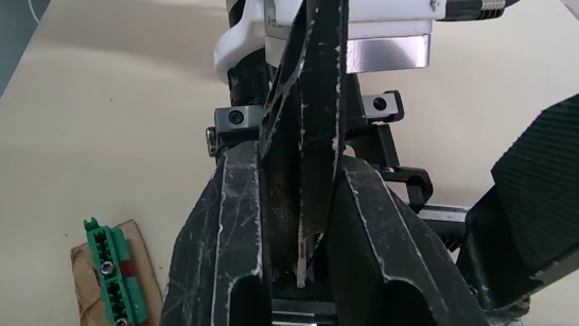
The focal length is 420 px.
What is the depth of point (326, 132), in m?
0.072
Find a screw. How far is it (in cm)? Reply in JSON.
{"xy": [235, 116], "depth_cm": 14.1}
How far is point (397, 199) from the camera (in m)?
0.072
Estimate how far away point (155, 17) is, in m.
0.266
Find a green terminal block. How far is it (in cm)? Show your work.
Pixel: (127, 315)
Edges: (101, 288), (136, 280)
Size in pixels = sqrt((136 - 101)**2 + (288 - 280)**2) = 36 px
Physical size ~ 1.2 cm
Distance from the camera = focal length * physical size / size in pixels = 420 * 1.2 / 36 = 14.0 cm
